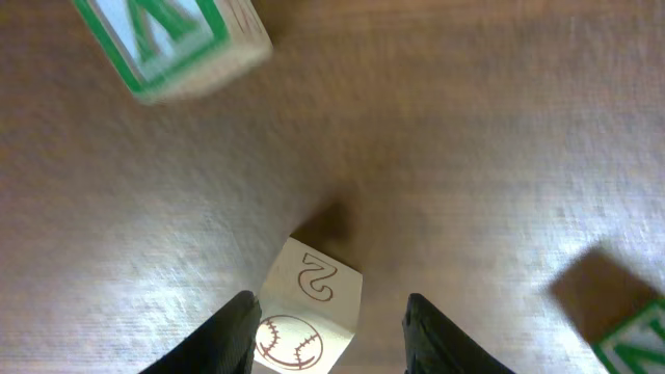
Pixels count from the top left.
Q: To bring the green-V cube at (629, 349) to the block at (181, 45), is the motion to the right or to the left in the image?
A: Left
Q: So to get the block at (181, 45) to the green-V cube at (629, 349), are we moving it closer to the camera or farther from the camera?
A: Farther
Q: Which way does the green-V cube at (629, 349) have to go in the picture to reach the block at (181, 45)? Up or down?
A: Up
